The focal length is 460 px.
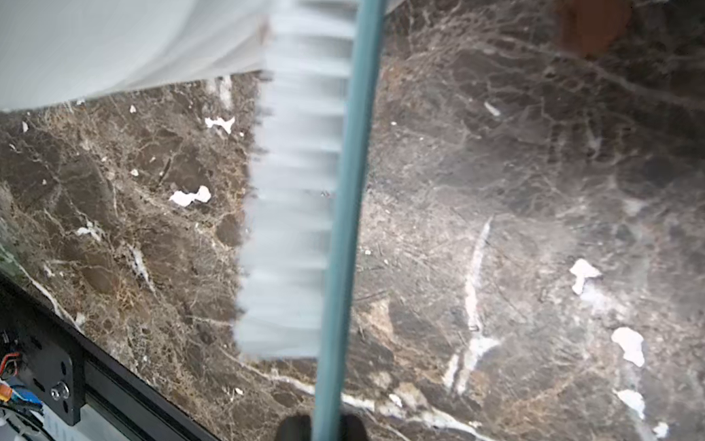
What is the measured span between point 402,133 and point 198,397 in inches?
7.81

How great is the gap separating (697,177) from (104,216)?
0.280m

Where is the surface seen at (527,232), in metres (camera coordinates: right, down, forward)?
(0.059, 0.003, 0.164)

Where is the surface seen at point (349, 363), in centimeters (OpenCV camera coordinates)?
(-0.3, 5.9, 21.5)

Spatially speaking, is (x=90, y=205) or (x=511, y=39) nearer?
(x=511, y=39)

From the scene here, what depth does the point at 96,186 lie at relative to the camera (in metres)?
0.263

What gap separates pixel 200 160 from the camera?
219mm

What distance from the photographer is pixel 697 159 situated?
0.137 meters

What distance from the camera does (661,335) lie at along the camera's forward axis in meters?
0.157

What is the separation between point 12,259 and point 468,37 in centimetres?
36.4

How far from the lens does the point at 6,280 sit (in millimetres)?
351

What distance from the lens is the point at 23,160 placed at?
0.290 metres

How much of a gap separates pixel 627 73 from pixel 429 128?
0.060 m

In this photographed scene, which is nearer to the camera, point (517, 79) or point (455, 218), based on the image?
point (517, 79)

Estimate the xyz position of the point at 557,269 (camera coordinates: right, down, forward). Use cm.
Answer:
(6.8, 1.4, 16.4)

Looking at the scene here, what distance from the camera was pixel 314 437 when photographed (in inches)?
3.06

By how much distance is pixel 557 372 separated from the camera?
0.175m

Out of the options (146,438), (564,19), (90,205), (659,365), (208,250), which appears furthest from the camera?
(146,438)

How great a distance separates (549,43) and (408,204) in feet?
0.230

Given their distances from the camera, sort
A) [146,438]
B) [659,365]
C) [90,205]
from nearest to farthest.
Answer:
[659,365]
[90,205]
[146,438]

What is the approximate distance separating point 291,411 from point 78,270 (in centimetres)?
17.2

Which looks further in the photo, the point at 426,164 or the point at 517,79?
the point at 426,164

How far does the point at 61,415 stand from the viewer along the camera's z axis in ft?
1.146
